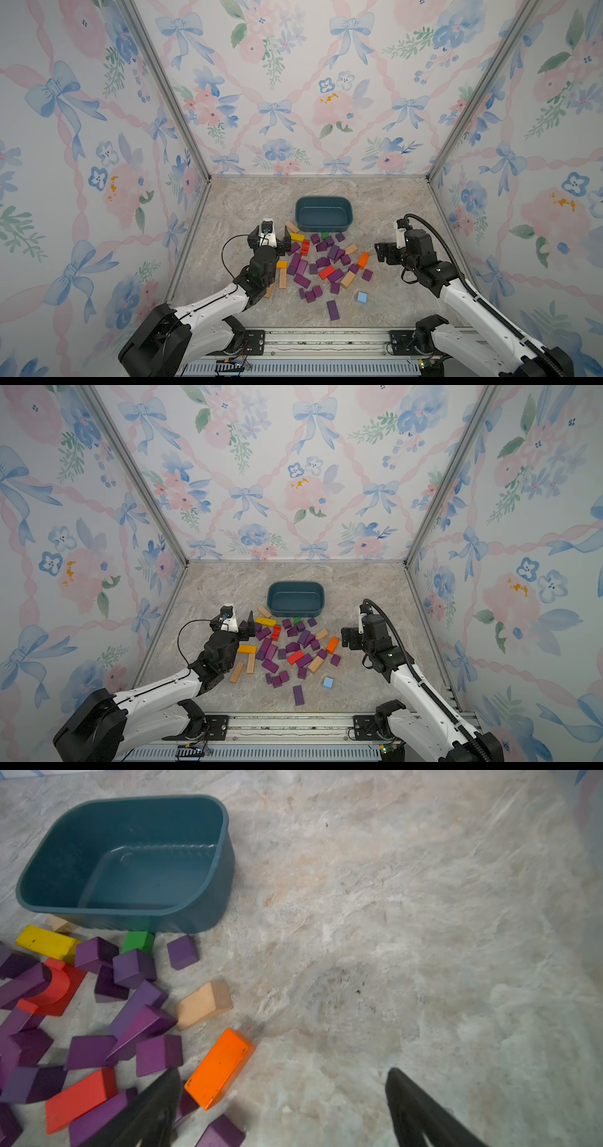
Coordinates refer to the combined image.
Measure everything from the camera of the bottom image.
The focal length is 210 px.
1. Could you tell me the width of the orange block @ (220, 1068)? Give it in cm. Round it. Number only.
4
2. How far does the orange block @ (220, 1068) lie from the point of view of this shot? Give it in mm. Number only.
206
